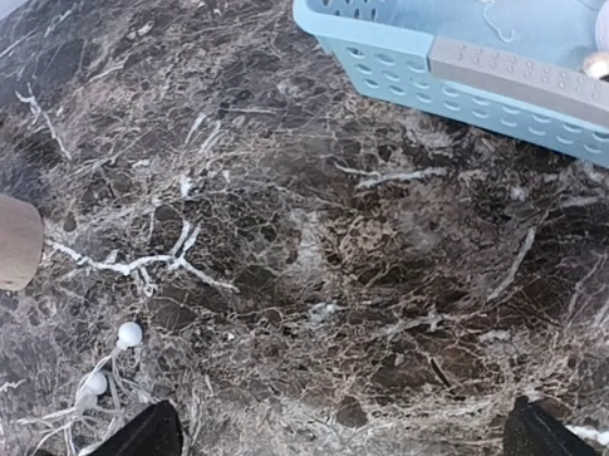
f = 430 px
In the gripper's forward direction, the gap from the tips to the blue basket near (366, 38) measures 10.7 centimeters.
